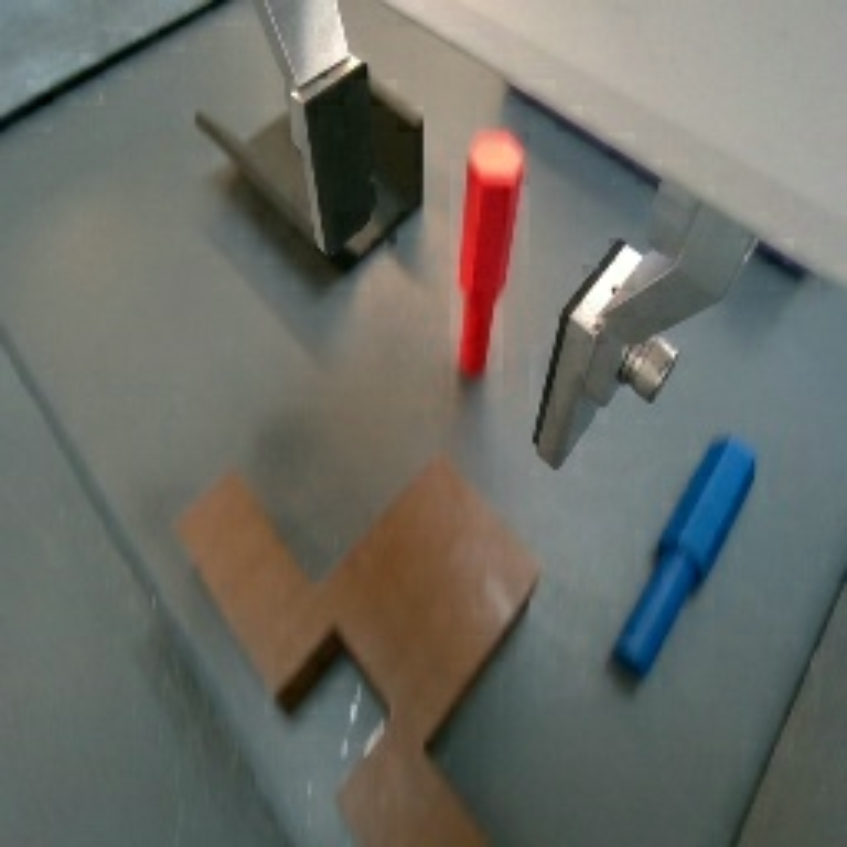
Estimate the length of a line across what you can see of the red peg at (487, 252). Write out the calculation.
Physical span ≈ 1.9 cm
Edge pixels: (463, 250), (506, 255)
Span in pixels = √((506 - 463)² + (255 - 250)²) = 43 px
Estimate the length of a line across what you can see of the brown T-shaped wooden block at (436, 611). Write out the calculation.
Physical span ≈ 10.7 cm
Edge pixels: (283, 702), (528, 557)
Span in pixels = √((528 - 283)² + (702 - 557)²) = 285 px
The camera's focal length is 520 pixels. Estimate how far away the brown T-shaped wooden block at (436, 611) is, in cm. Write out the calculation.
Depth = focal length × physical span / span in pixels = 520 × 10.7 / 285 = 19.5 cm
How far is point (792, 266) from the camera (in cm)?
31.4
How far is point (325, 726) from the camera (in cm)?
21.4
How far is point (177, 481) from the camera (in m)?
0.261
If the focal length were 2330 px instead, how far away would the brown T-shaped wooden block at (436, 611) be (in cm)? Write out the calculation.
Depth = focal length × physical span / span in pixels = 2330 × 10.7 / 285 = 87.5 cm
